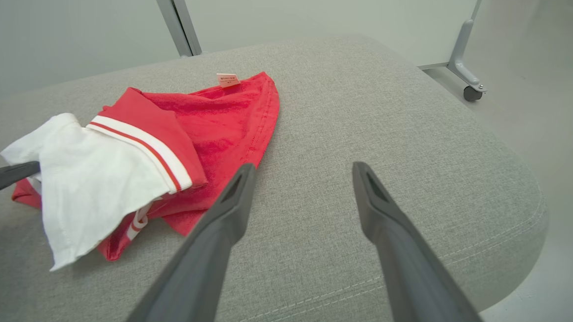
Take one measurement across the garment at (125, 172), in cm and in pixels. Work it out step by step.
Physical size ≈ 26.9 cm
Opposite edges: (31, 205), (276, 120)
Apparent size = √((276 - 31)² + (205 - 120)²) = 259 px
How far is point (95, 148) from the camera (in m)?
0.227
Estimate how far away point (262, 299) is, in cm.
19.5
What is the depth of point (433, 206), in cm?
23.0
